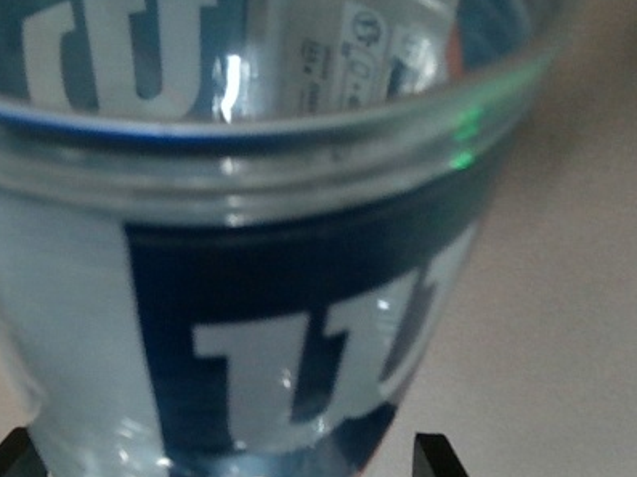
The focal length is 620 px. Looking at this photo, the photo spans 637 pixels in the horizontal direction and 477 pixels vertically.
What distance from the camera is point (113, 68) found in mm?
114

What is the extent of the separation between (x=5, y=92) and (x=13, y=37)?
0.01 m

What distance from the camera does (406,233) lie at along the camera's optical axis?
0.437ft

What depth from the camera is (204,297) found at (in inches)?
4.43

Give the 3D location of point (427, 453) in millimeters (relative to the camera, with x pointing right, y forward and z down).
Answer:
(24, 139, 47)

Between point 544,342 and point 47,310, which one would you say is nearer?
point 47,310

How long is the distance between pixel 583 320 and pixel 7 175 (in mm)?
156

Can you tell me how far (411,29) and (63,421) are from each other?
0.10 meters

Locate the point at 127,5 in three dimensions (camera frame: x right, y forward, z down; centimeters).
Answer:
(-3.4, 10.6, -4.1)

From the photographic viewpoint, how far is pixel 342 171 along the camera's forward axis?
0.12 m

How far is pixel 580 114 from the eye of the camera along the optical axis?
13.2 centimetres

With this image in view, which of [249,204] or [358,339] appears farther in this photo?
[358,339]

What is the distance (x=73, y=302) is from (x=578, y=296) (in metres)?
0.13

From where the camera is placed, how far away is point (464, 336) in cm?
18.9

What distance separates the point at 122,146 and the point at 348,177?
43 mm

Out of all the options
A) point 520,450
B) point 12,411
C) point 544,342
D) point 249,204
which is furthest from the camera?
point 520,450

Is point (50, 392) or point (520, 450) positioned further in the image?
point (520, 450)

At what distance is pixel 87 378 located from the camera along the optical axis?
0.387ft

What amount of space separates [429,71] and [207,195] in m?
0.05

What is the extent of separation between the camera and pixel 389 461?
249 mm

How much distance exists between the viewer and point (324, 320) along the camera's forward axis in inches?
4.88

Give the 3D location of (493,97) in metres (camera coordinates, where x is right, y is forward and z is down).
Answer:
(0.034, 0.124, -0.028)

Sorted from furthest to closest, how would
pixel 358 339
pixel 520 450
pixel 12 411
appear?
pixel 520 450 → pixel 12 411 → pixel 358 339
